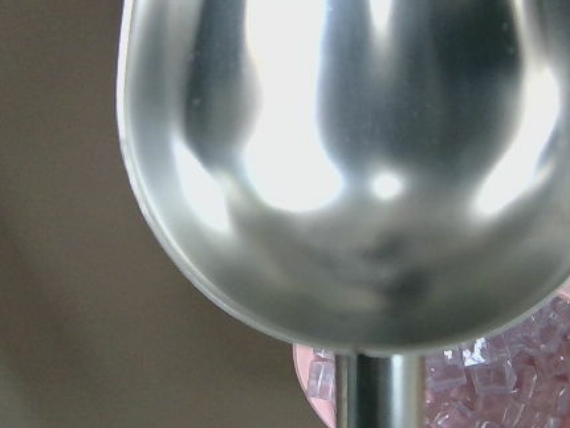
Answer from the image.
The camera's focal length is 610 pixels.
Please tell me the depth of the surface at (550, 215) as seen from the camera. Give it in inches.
About 5.1 in

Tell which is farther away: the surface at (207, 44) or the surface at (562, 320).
The surface at (562, 320)

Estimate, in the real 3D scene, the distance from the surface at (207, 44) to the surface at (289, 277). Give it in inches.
About 2.1 in

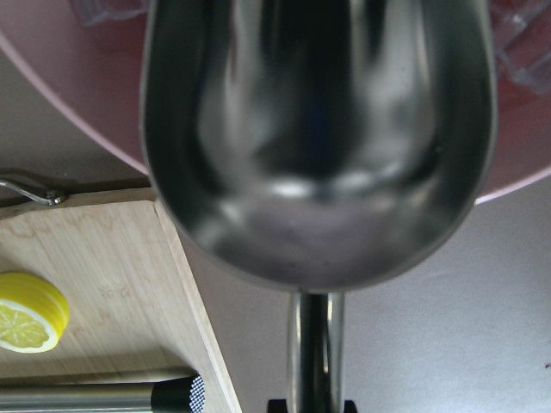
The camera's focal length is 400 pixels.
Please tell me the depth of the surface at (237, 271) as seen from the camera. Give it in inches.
About 4.6 in

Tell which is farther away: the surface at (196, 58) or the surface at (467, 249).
The surface at (467, 249)

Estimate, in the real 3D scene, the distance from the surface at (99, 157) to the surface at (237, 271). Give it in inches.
About 6.3 in

